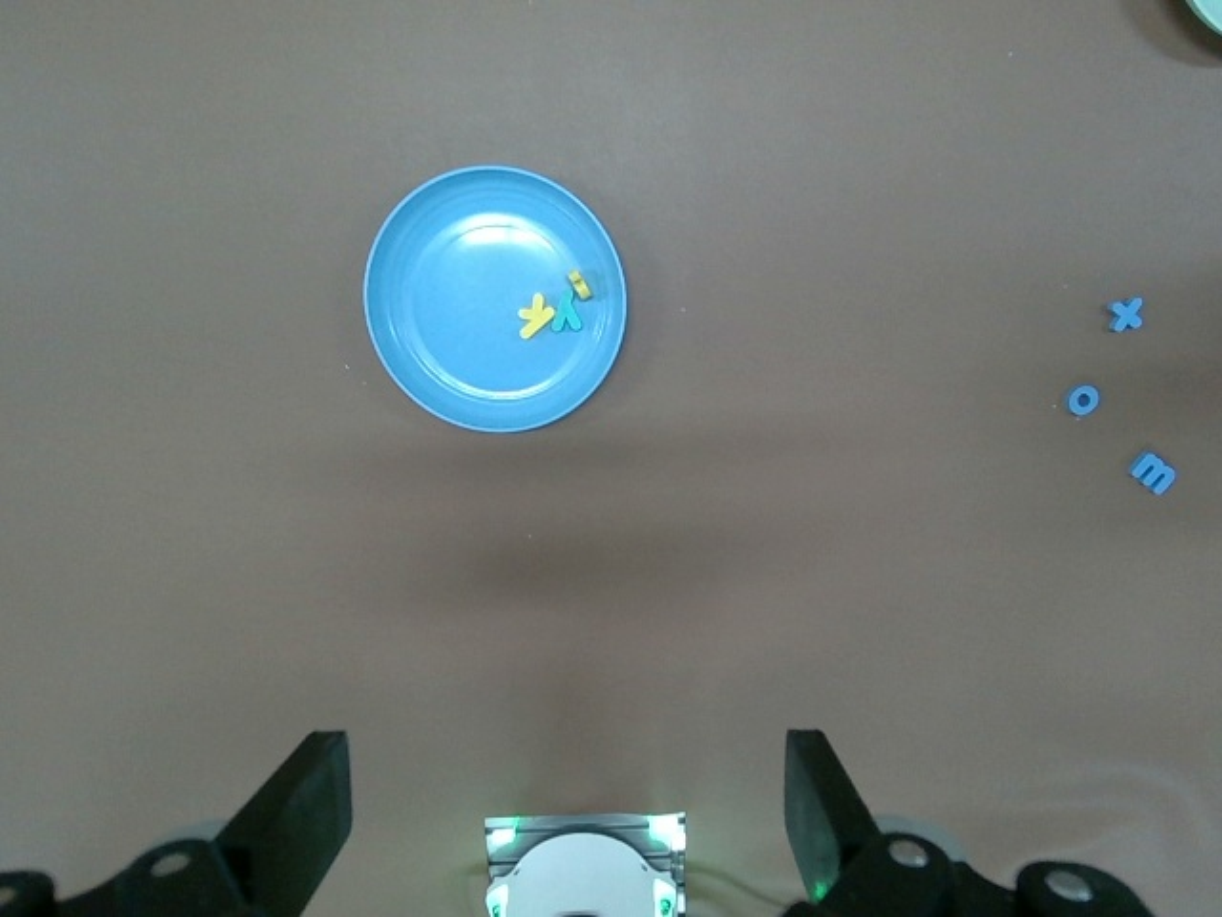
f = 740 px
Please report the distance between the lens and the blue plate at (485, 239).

roughly 56.5 cm

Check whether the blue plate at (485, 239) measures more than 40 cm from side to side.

no

